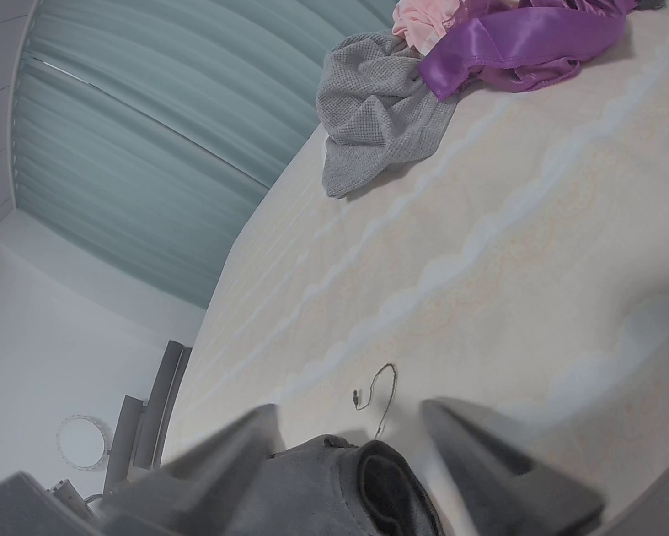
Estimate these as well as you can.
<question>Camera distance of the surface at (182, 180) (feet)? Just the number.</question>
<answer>4.7</answer>
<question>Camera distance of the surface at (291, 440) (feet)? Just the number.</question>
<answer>0.5</answer>
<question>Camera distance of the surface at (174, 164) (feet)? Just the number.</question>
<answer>4.4</answer>
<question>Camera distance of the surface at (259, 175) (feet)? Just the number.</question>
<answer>4.8</answer>
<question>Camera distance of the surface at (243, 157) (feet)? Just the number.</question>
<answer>4.5</answer>
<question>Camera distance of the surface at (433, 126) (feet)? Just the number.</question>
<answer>0.6</answer>
